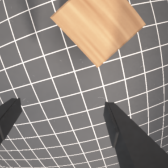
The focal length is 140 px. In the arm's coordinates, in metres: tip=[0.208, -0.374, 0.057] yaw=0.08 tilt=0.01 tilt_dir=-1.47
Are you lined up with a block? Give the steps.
Block: at (99, 19)
Spot straight below the gripper: (67, 78)
Offset right in the picture ≈ 0.024 m
Offset up in the picture ≈ 0.062 m
Picture right, in the arm's axes = (cos(yaw), sin(yaw)) = (cos(0.08), sin(0.08)) = (0.997, 0.080)
Picture up, in the arm's axes = (-sin(yaw), cos(yaw)) = (-0.080, 0.997)
Move = offset right · picture right + offset up · picture up = 0.024 · (0.997, 0.080) + 0.062 · (-0.080, 0.997) = (0.019, 0.064) m
Target = tip + move = (0.208, -0.374) + (0.019, 0.064) = (0.227, -0.310) m
Distance to move = √(0.019² + 0.064²) = 0.067 m
Lined up (within 0.02 m)? 0.067 ≥ 0.02, so no
